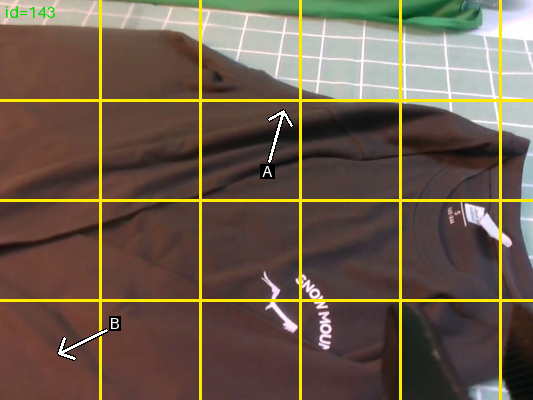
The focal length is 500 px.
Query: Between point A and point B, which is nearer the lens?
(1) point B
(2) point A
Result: 1
